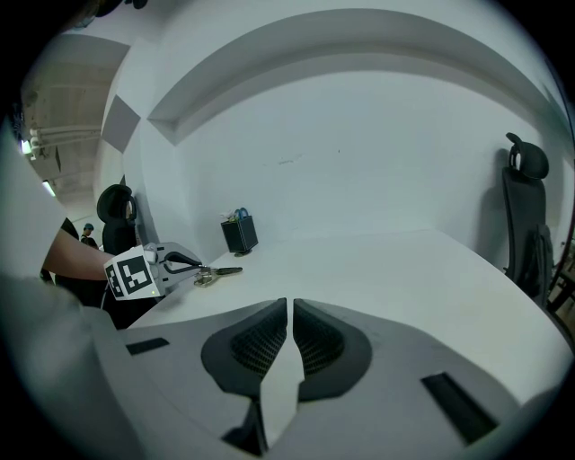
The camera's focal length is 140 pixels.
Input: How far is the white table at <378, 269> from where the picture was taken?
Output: 0.27 m
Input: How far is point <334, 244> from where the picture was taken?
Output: 0.43 m
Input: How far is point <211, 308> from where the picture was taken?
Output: 0.24 m
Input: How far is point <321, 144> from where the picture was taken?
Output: 0.40 m
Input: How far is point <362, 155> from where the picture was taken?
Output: 0.37 m
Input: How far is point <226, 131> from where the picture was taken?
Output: 0.47 m
